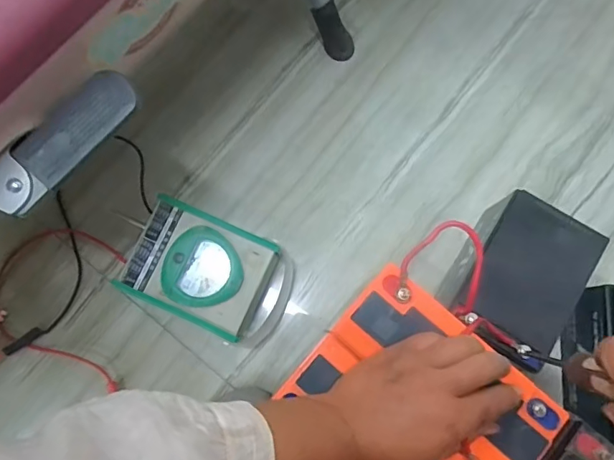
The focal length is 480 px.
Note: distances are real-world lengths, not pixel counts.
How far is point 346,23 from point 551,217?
0.362m

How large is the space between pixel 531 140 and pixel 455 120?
0.097m

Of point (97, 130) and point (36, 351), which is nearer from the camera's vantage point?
point (97, 130)

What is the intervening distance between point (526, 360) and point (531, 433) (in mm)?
96

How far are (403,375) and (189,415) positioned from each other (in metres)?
0.151

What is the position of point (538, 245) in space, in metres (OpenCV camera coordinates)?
(0.232, 0.015, 0.491)

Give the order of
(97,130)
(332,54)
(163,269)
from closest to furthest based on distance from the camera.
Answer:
(97,130)
(163,269)
(332,54)

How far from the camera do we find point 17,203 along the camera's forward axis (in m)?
0.345

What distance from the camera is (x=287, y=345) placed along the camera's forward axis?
22.23 inches

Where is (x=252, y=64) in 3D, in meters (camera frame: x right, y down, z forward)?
(-0.074, -0.222, 0.642)

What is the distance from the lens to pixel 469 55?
0.634m

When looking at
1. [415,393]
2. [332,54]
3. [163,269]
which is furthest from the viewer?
[332,54]

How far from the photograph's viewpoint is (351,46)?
63.8 cm

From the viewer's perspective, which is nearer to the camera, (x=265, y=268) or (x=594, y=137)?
(x=265, y=268)

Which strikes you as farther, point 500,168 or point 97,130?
point 500,168

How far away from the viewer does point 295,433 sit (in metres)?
0.312

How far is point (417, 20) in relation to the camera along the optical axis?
0.655 m

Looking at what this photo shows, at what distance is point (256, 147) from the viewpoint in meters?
0.616

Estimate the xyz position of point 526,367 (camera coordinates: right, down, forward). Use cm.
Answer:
(20.8, 13.0, 46.2)

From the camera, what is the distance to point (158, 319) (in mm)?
568

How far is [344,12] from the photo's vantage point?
65.1 cm

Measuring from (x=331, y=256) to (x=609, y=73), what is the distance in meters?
0.432

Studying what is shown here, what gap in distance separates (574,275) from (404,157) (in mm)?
236
